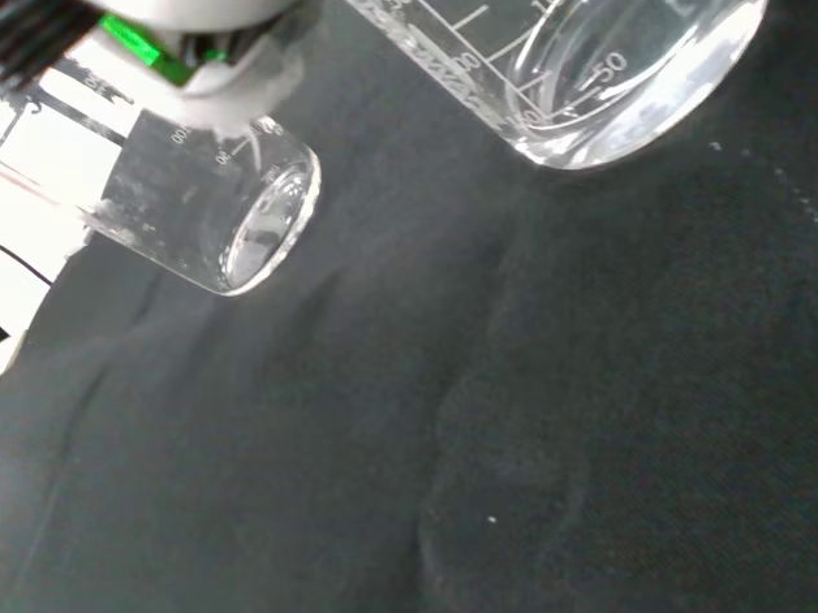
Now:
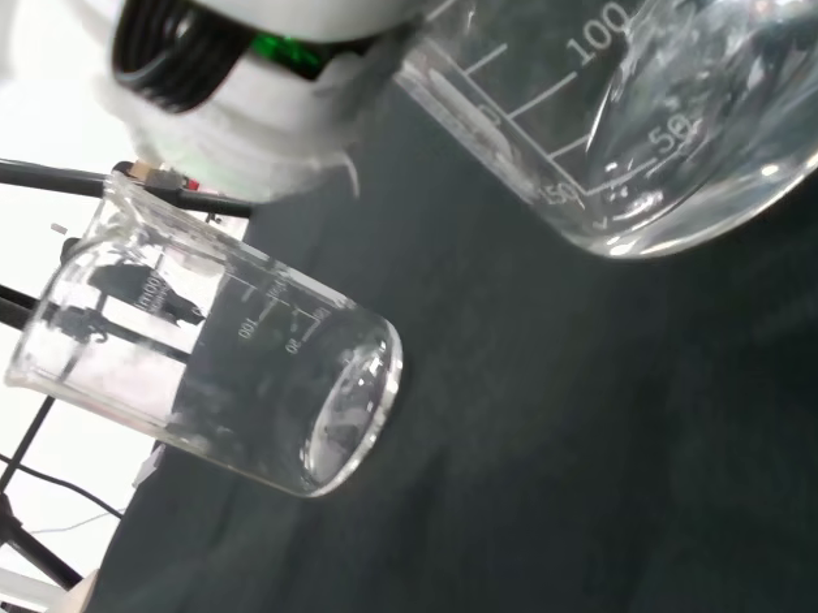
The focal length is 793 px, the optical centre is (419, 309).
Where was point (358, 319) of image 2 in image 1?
[284, 145]
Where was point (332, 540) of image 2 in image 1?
[239, 335]
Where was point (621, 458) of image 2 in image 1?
[467, 303]
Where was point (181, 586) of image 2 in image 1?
[103, 356]
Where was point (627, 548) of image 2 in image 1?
[454, 370]
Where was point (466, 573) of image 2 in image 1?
[339, 374]
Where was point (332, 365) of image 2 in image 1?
[255, 184]
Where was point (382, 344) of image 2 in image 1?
[303, 170]
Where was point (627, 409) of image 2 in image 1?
[481, 265]
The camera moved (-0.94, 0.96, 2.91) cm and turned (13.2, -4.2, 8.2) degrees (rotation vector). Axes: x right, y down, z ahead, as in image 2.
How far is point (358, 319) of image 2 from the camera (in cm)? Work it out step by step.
In image 1: (284, 145)
Lens distortion: small
Corrected for the turn = (284, 145) rotated by (-13.2, 4.2, -8.2) degrees = (337, 346)
Parallax in y = 346 - 319 = 27 px
Pixels from centre = 346 - 309 = 37 px
Depth = (focal length · move down - pixels from centre · move ahead) / parallax = (793 · 0.96 - 37 · 2.91) / 27 = (761.28 - 107.67) / 27 = 653.61 / 27 = 24.2 cm
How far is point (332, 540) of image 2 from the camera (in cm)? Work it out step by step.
In image 1: (239, 335)
Lens distortion: small
Corrected for the turn = (239, 335) rotated by (-13.2, 4.2, -8.2) degrees = (313, 543)
Parallax in x = 313 - 332 = -19 px
Pixels from centre = 313 - 419 = -106 px
Depth = (focal length · move right - pixels from centre · move ahead) / parallax = (793 · (-0.94) - (-106) · 2.91) / (-19) = (-745.42 - (-308.46)) / (-19) = -436.96 / (-19) = 23.0 cm
